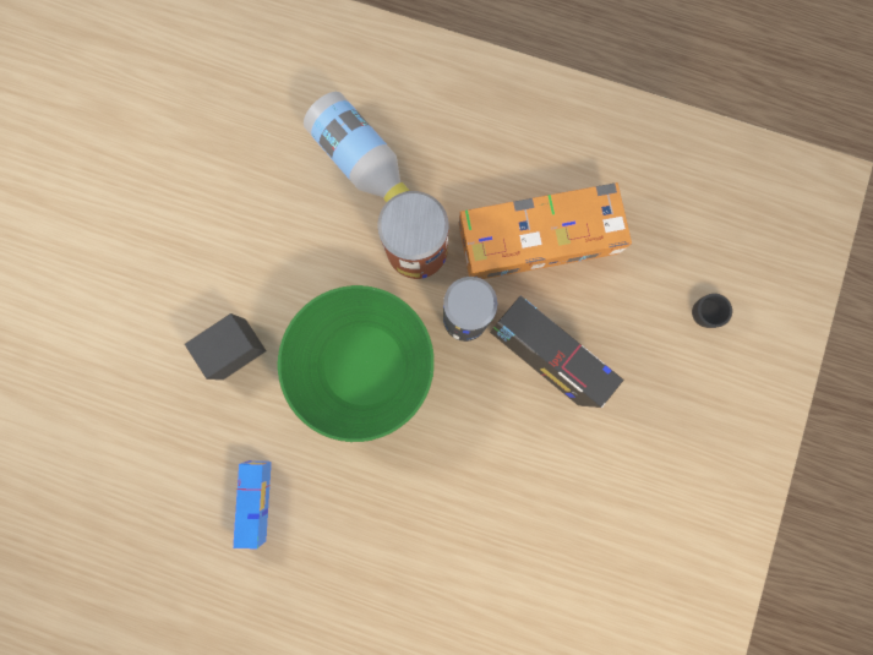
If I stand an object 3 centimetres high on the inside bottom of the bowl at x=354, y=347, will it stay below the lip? yes
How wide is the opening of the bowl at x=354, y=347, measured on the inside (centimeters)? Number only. 16
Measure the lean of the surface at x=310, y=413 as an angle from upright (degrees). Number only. 21
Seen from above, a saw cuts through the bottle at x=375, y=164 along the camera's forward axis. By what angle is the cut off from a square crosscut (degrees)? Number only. 50
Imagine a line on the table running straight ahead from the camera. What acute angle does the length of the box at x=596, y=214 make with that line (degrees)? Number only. 84
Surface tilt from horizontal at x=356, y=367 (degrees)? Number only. 0
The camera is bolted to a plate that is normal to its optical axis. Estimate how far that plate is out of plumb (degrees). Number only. 84
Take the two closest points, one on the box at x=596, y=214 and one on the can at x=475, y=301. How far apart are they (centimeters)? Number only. 2
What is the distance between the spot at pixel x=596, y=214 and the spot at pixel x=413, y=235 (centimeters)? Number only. 22
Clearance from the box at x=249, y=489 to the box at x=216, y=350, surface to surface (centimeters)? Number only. 10
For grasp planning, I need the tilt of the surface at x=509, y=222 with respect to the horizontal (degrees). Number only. 0
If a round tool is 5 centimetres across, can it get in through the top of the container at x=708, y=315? no
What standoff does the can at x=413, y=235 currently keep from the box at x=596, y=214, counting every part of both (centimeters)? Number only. 2
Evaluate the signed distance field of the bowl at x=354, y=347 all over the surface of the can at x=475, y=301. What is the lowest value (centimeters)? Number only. 2
